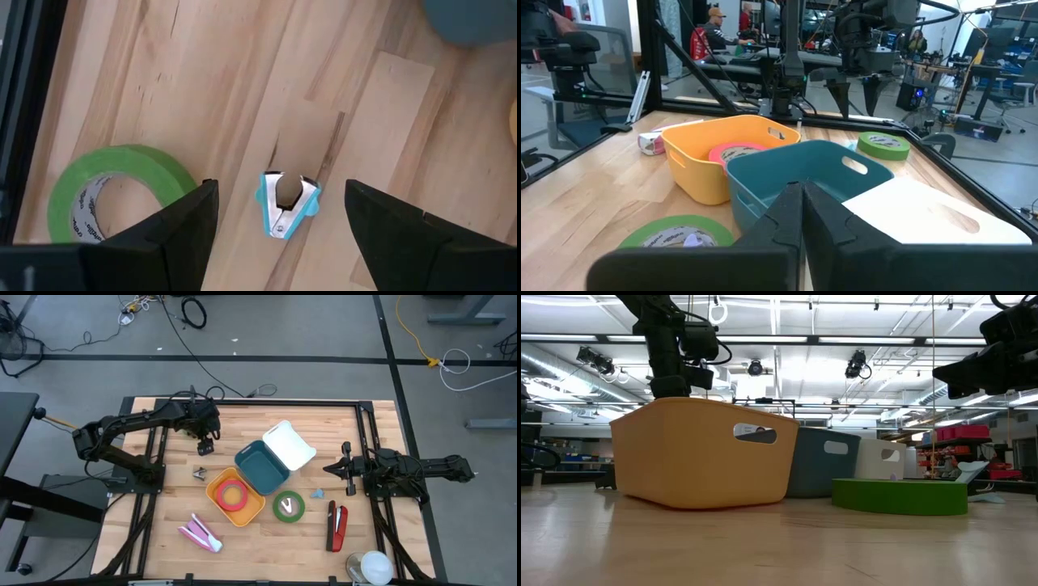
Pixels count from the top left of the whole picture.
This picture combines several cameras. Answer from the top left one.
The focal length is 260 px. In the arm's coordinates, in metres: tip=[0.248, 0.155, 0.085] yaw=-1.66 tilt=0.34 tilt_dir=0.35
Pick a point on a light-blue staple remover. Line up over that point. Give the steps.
Light-blue staple remover: at (282, 221)
Where the gripper would land: (292, 167)
Gap right in the picture ~ -0.008 m
Gap up in the picture ~ -0.040 m
Picture right, in the arm's axes = (cos(yaw), sin(yaw)) = (cos(-1.66), sin(-1.66)) = (-0.089, -0.996)
Picture up, in the arm's axes = (-sin(yaw), cos(yaw)) = (0.996, -0.089)
Move = gap right * picture right + gap up * picture up = -0.008 * (-0.089, -0.996) + (-0.040) * (0.996, -0.089) = (-0.039, 0.012) m
Goal = tip + move = (0.248, 0.155) + (-0.039, 0.012) = (0.209, 0.167) m
Distance to move = sqrt((-0.039)**2 + 0.012**2) = 0.041 m
Lined up already (within 0.02 m)? 0.041 >= 0.02, so no
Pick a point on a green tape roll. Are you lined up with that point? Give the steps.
Green tape roll: at (109, 192)
Where the gripper would land: (292, 167)
Gap right in the picture ~ -0.161 m
Gap up in the picture ~ -0.023 m
Picture right, in the arm's axes = (cos(yaw), sin(yaw)) = (cos(-1.66), sin(-1.66)) = (-0.089, -0.996)
Picture up, in the arm's axes = (-sin(yaw), cos(yaw)) = (0.996, -0.089)
Move = gap right * picture right + gap up * picture up = -0.161 * (-0.089, -0.996) + (-0.023) * (0.996, -0.089) = (-0.009, 0.162) m
Goal = tip + move = (0.248, 0.155) + (-0.009, 0.162) = (0.239, 0.317) m
Distance to move = sqrt((-0.009)**2 + 0.162**2) = 0.162 m
Lined up (within 0.02 m)? 0.162 >= 0.02, so no
